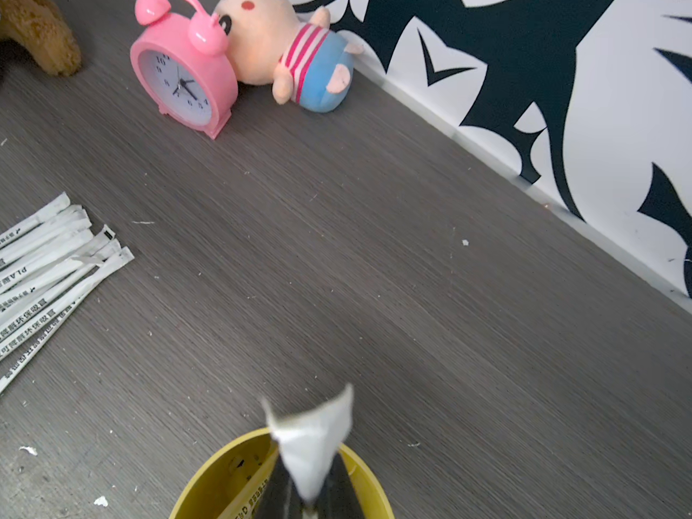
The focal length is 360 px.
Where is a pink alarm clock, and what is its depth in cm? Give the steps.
Pixel: (182, 67)
Endpoints: (130, 54), (229, 64)
Size in pixels = √((229 - 130)² + (64 - 54)²) = 100 px
True size ≈ 9.9 cm
Distance from the camera = focal length · true size / size in pixels = 360 · 9.9 / 100 = 35.6 cm
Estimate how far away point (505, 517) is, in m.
0.322
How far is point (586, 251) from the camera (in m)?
0.424
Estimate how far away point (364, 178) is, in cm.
42.9
